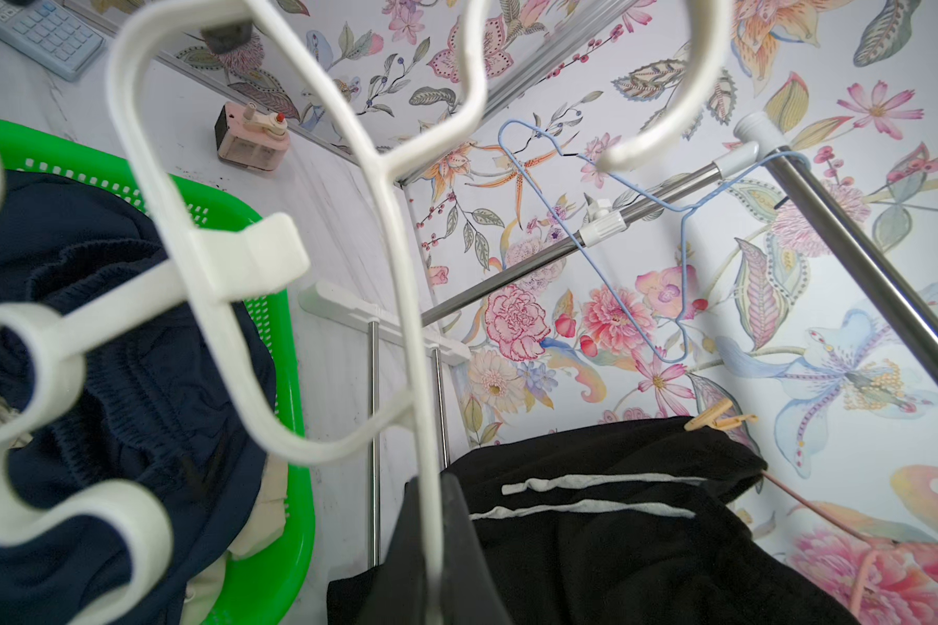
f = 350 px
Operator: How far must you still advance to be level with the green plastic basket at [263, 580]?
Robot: 10.0 cm.
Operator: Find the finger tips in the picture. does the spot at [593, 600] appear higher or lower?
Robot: Lower.
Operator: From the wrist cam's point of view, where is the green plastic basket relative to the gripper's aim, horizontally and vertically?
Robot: Left by 14.1 cm, down by 23.8 cm.
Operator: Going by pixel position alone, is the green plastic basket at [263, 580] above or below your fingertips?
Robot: Below.
